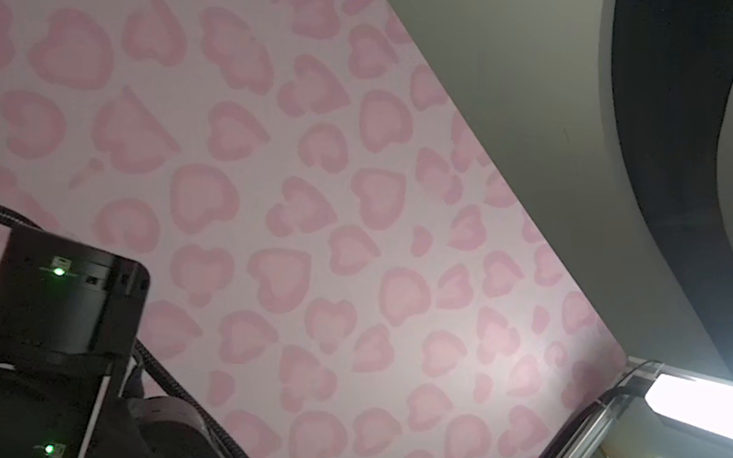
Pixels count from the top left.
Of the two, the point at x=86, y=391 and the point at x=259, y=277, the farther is the point at x=259, y=277.
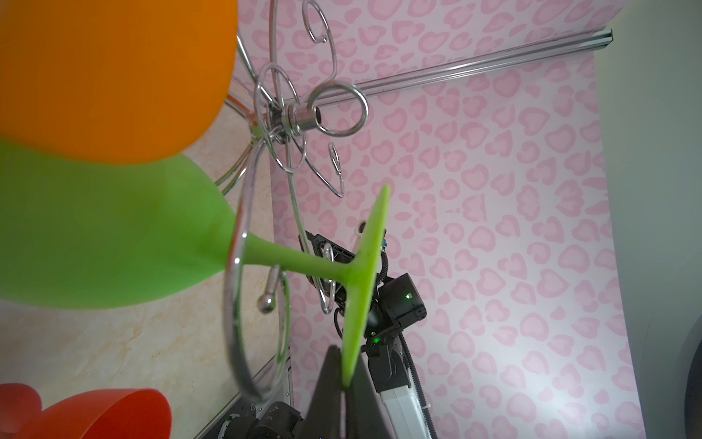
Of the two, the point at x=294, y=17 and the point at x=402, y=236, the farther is the point at x=402, y=236.
